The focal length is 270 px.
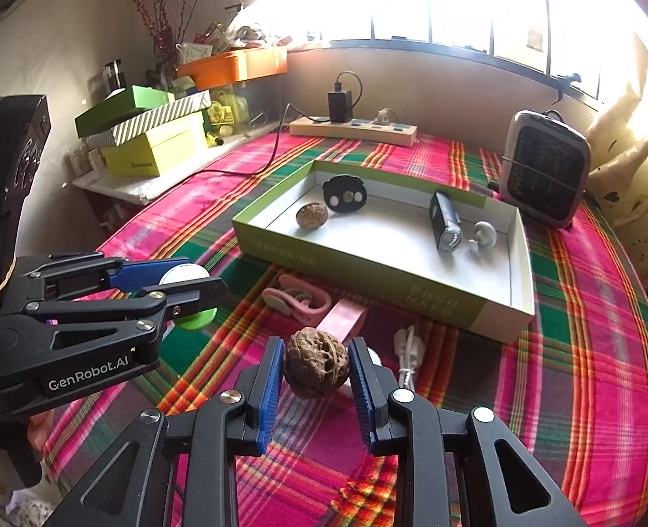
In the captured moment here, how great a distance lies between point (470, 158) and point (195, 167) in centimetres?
51.4

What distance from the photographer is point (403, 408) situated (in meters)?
0.07

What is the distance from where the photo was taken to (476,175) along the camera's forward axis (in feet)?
1.20

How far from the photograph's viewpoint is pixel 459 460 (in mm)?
59

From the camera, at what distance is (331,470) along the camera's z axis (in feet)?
0.37

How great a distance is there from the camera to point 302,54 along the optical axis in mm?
561

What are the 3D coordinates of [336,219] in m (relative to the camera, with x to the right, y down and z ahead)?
(0.013, -0.044, 0.273)

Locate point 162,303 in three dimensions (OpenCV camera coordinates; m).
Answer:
(-0.070, 0.017, 0.102)

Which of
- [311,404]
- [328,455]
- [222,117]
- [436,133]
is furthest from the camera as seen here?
[222,117]

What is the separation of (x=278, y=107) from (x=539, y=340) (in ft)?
2.49

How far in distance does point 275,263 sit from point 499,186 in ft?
1.00

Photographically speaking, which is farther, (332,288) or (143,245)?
(143,245)

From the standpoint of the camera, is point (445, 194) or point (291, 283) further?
point (445, 194)

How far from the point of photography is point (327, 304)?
177 mm

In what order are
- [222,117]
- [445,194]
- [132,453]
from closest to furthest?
[132,453], [445,194], [222,117]

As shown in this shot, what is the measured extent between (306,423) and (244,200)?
271 millimetres

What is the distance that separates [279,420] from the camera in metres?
0.14

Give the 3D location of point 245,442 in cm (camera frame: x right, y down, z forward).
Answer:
(-2.1, 5.0, 6.1)

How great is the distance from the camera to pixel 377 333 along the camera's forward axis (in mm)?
177

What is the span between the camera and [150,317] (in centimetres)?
9.4

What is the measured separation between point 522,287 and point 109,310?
25.3 cm

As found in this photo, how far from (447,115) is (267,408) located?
2.143ft

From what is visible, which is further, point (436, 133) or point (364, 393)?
point (436, 133)
